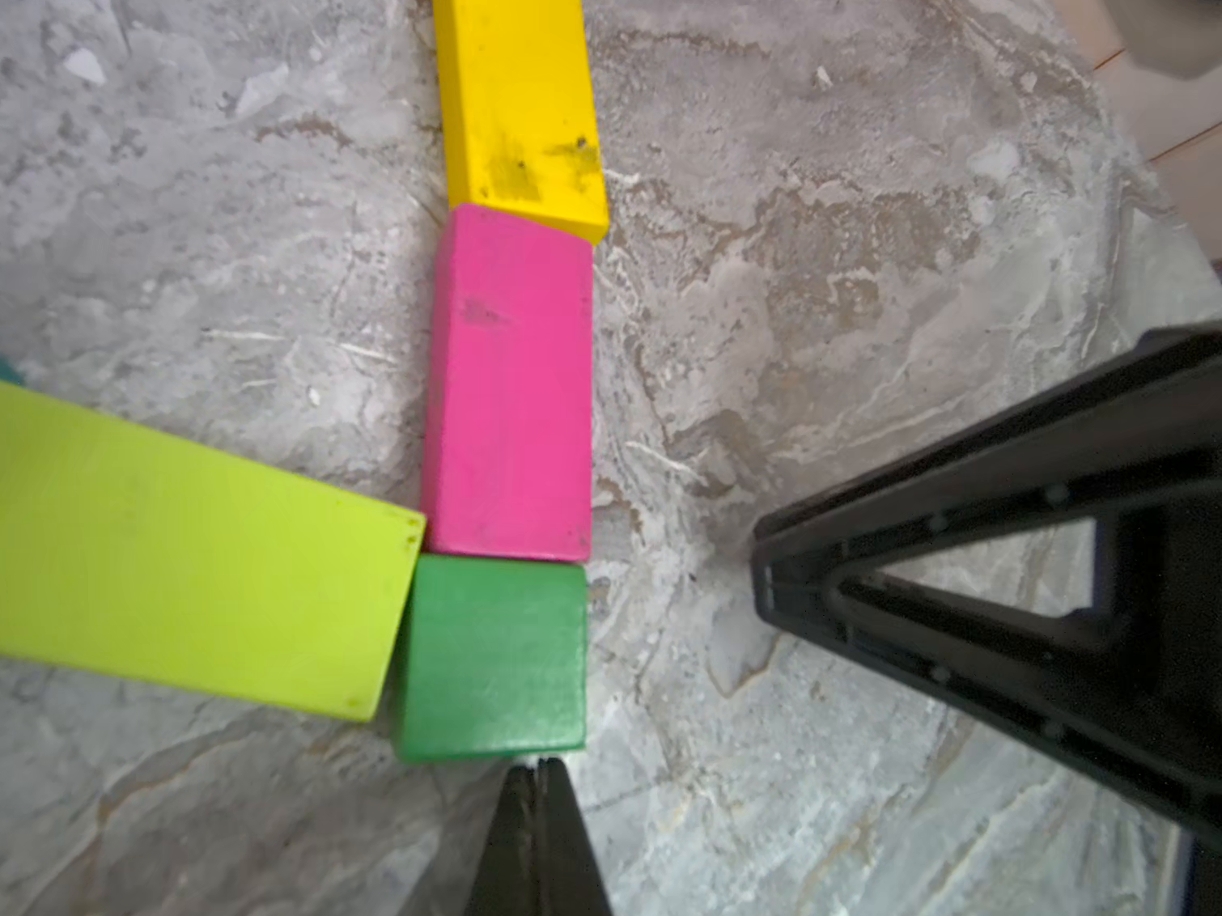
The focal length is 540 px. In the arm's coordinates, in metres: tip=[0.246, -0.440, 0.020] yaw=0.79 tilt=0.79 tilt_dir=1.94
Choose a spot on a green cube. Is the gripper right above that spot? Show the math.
Green cube: at (493, 657)
Where the gripper would land: (528, 777)
Offset right in the image: about -0.012 m
Offset up in the image: about 0.021 m
Image right, in the arm's axes = (cos(yaw), sin(yaw)) = (cos(0.79), sin(0.79)) = (0.704, 0.710)
Image up, in the arm's axes = (-sin(yaw), cos(yaw)) = (-0.710, 0.704)
Move = offset right * image right + offset up * image up = -0.012 * (0.704, 0.710) + 0.021 * (-0.710, 0.704) = (-0.023, 0.006) m
Target = tip + move = (0.246, -0.440) + (-0.023, 0.006) = (0.223, -0.434) m
Length of the move = sqrt((-0.023)^2 + 0.006^2) = 0.024 m
Lined up (within 0.02 m)? 0.024 >= 0.02, so no
